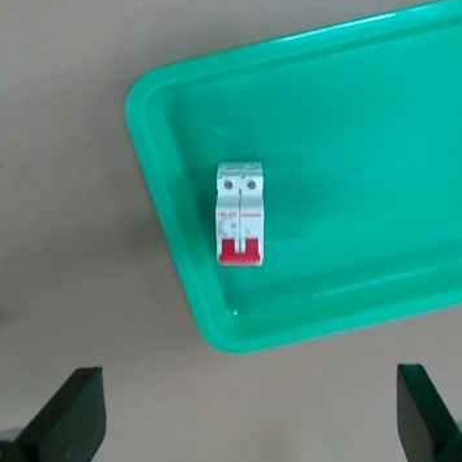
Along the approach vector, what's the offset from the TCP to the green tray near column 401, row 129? 27.3 cm
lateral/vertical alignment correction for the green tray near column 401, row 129 right: 11.3 cm, then up: 8.1 cm
